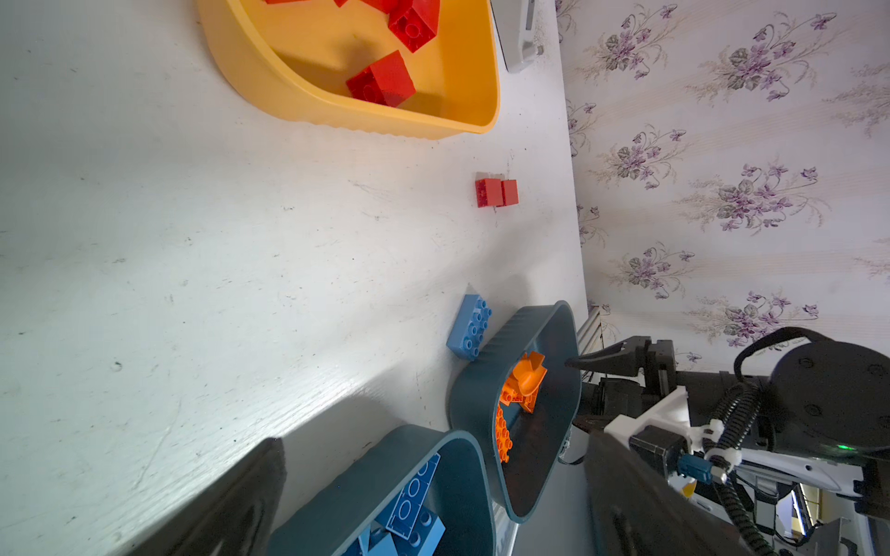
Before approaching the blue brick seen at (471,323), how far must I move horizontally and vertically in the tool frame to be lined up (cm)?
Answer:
It's 3.8 cm right and 11.1 cm down.
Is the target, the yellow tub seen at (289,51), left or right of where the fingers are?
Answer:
Left, that's it.
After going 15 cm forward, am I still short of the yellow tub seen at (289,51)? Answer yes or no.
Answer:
yes
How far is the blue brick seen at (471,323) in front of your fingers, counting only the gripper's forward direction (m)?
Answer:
Close to 0.224 m.
